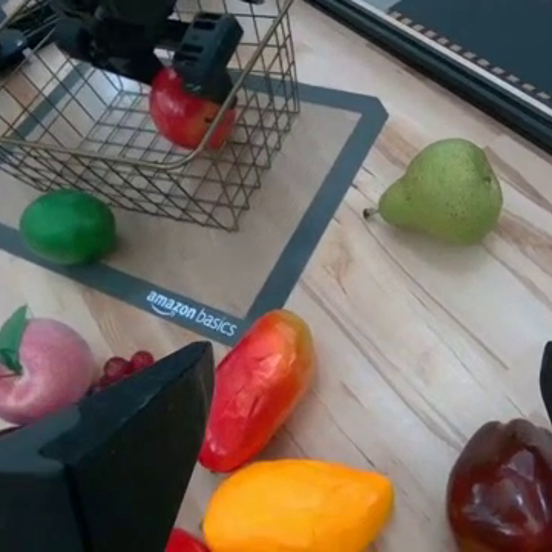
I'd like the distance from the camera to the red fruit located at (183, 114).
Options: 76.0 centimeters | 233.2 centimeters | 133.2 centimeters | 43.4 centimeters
43.4 centimeters

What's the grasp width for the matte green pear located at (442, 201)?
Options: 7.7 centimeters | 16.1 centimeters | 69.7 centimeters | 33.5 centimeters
7.7 centimeters

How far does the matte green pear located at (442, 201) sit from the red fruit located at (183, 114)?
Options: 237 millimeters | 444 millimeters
237 millimeters

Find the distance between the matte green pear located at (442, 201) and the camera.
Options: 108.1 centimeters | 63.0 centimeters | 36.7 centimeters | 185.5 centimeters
36.7 centimeters

